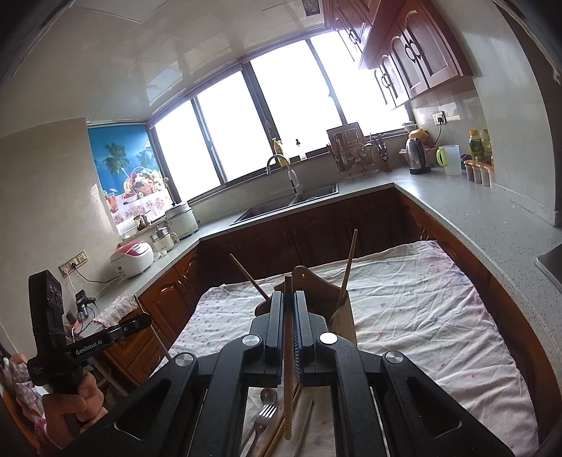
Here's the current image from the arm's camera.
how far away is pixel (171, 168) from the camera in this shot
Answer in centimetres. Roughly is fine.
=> roughly 220cm
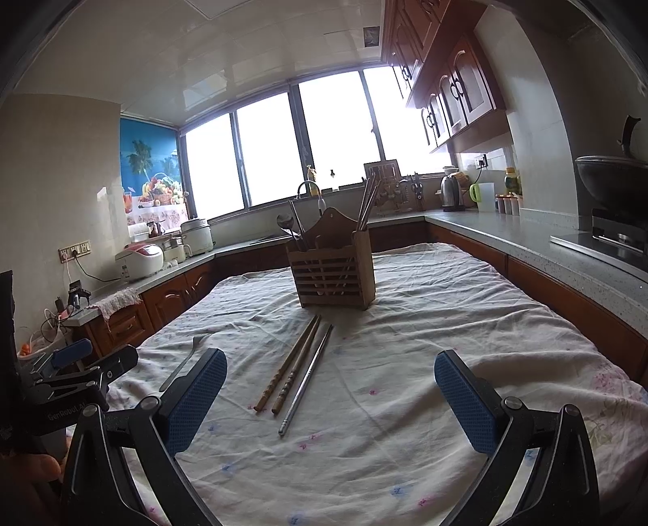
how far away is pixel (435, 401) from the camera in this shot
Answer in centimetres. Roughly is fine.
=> roughly 19cm
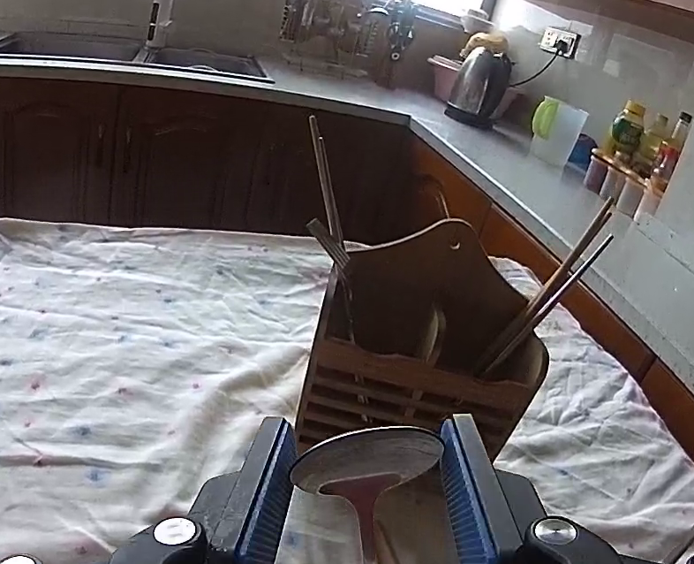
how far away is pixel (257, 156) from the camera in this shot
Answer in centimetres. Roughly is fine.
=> roughly 130cm
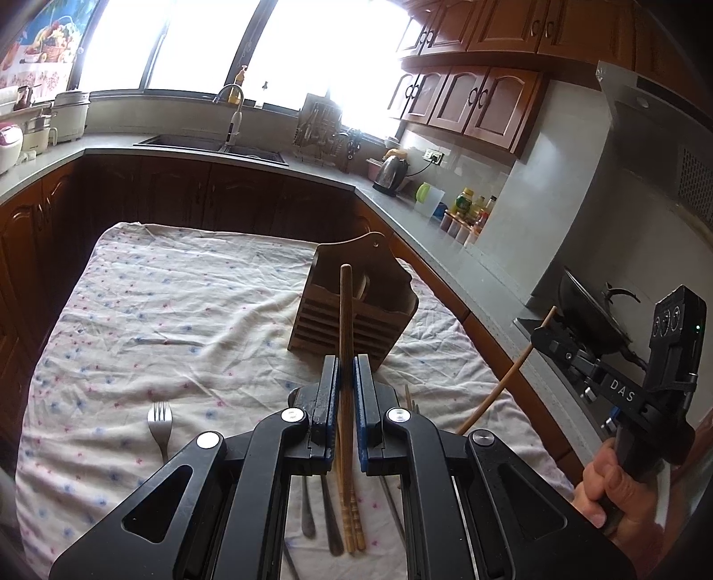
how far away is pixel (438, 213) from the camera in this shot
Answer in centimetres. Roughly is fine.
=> roughly 145cm
